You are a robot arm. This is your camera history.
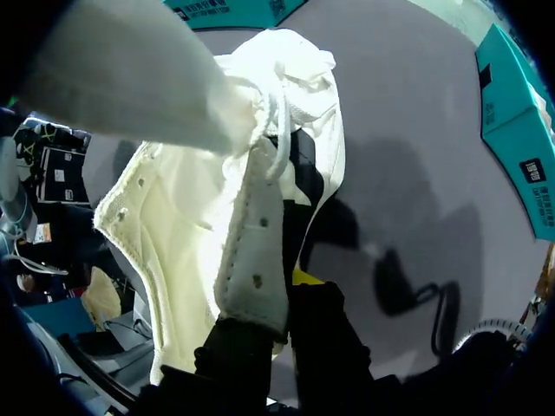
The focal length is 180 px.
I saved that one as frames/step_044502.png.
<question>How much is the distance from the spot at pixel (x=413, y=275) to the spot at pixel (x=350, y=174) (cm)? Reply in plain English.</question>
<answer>Roughly 15.1 cm in a straight line.</answer>
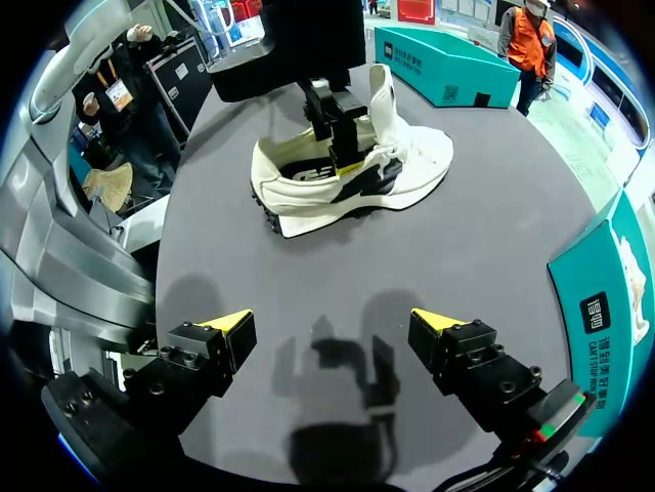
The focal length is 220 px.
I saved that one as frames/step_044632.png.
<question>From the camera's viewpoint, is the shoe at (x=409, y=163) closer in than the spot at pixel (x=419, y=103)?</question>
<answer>Yes.</answer>
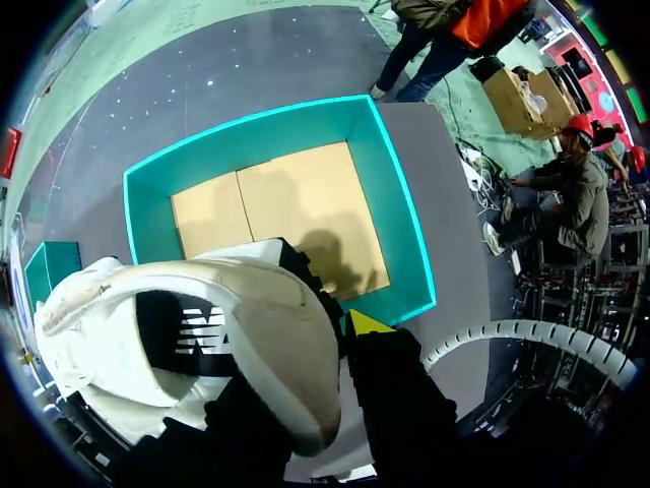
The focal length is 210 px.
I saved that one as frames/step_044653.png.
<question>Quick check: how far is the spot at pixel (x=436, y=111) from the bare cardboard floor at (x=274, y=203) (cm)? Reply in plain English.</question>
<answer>Roughly 45.1 cm.</answer>
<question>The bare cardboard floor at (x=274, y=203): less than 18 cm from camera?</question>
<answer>No.</answer>
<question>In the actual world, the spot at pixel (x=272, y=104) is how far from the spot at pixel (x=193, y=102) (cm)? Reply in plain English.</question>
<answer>Straight line: 59.4 cm.</answer>
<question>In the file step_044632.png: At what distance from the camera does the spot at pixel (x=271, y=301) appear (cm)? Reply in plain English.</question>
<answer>Roughly 24.6 cm.</answer>
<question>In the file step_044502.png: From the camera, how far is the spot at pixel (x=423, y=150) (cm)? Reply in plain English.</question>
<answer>17.3 cm, roughly.</answer>
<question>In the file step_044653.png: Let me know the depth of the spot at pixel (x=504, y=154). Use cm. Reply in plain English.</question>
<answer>It's about 143.2 cm away.</answer>
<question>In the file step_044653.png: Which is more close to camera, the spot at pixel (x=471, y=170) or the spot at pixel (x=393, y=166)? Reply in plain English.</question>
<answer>The spot at pixel (x=393, y=166) is closest.</answer>
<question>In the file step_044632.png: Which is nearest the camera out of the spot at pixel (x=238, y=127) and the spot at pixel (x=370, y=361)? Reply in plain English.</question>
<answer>The spot at pixel (x=370, y=361) sits closer.</answer>
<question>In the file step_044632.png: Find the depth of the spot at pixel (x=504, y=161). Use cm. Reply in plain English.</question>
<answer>It's 30.7 cm away.</answer>
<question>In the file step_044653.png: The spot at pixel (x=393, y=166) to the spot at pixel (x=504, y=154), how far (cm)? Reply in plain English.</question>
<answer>Somewhere around 207.5 cm.</answer>
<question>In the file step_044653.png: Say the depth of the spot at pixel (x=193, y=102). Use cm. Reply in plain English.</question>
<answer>Close to 105.6 cm.</answer>
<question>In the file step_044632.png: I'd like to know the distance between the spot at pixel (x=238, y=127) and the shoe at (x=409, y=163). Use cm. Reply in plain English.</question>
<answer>Estimated: 40.3 cm.</answer>
